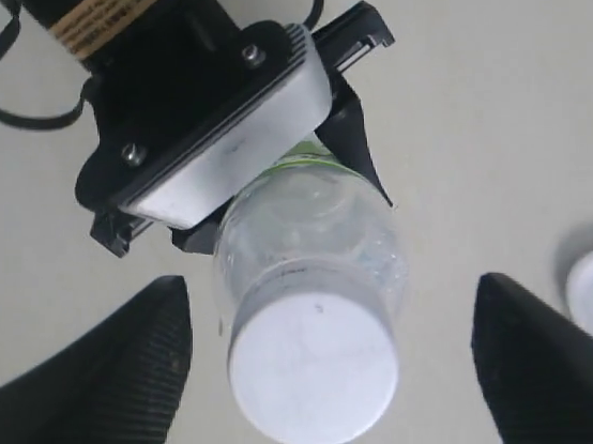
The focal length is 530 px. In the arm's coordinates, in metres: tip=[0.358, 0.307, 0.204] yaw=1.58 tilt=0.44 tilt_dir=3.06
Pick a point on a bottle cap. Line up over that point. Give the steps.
Bottle cap: at (314, 364)
Where the gripper would land: (334, 315)
Gap right in the image: about -0.004 m
Gap up in the image: about -0.010 m
Image right, in the arm's axes = (cos(yaw), sin(yaw)) = (cos(1.58), sin(1.58)) = (-0.009, 1.000)
Image up, in the arm's axes = (-sin(yaw), cos(yaw)) = (-1.000, -0.009)
Move = gap right * image right + gap up * image up = -0.004 * (-0.009, 1.000) + (-0.010) * (-1.000, -0.009) = (0.010, -0.004) m
Goal = tip + move = (0.358, 0.307) + (0.010, -0.004) = (0.368, 0.303) m
Distance to move = sqrt(0.010^2 + (-0.004)^2) = 0.011 m
Lined up before moving (within 0.02 m)? 0.011 < 0.02, so yes
